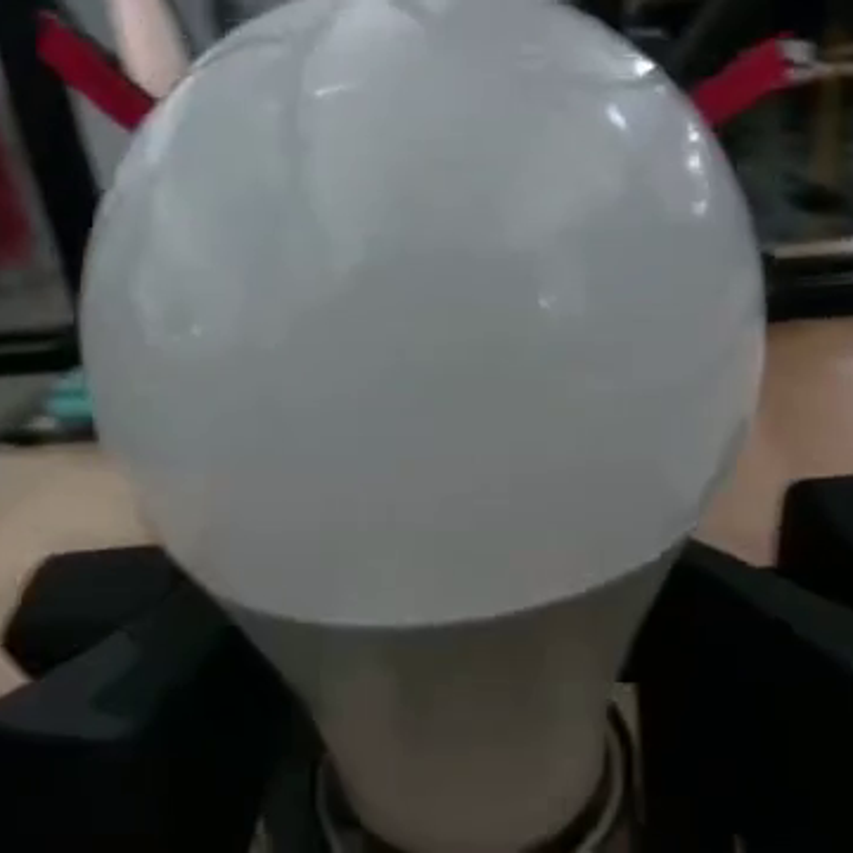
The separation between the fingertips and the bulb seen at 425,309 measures 6.0 centimeters.
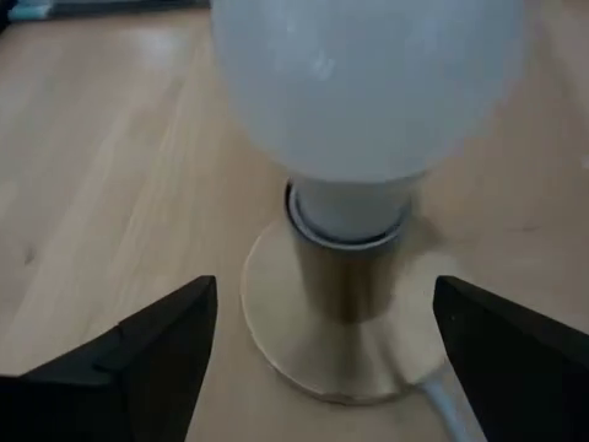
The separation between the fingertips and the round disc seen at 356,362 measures 7.3 centimeters.
